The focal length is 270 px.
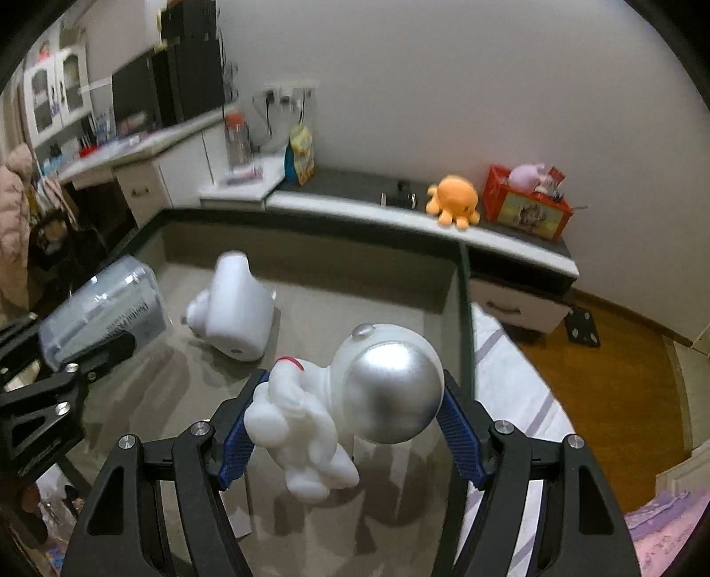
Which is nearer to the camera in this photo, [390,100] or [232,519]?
[232,519]

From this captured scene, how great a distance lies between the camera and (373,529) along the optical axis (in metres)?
0.11

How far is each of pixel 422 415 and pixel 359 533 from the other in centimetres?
9.1

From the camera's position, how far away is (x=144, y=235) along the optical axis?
20.1 centimetres

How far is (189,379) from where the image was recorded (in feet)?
0.54

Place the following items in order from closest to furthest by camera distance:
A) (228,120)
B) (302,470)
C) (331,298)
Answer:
(302,470) → (331,298) → (228,120)

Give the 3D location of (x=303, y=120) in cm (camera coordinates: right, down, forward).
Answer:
(-19.5, -77.5, 95.1)

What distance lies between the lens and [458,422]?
0.255ft

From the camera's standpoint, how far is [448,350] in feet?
0.53

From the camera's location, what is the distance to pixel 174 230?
226mm

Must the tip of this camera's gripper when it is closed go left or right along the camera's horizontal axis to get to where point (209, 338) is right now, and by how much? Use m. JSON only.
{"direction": "left", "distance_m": 0.085}

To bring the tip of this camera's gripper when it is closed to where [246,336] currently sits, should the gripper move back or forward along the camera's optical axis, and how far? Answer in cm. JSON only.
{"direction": "forward", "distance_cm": 2.2}

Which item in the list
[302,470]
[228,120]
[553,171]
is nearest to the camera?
[302,470]

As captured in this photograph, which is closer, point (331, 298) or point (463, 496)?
point (463, 496)

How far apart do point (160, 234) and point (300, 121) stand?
991 mm

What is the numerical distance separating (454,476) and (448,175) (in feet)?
3.77

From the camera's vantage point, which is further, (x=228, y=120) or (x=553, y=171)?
(x=228, y=120)

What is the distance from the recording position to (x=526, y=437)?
61 mm

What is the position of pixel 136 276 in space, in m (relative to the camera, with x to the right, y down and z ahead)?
(-0.125, -0.017, 0.124)

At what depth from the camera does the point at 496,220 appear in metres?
0.87

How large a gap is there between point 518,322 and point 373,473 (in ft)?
3.50

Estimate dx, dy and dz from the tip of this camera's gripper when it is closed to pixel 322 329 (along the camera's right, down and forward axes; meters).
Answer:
(-0.021, -0.019, 0.066)

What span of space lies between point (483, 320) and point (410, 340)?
14.9 centimetres

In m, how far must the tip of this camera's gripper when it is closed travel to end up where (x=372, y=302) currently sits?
0.09

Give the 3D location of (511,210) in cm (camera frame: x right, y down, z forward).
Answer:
(58.3, -33.8, 81.8)

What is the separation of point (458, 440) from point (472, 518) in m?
0.10

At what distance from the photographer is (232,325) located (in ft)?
0.47
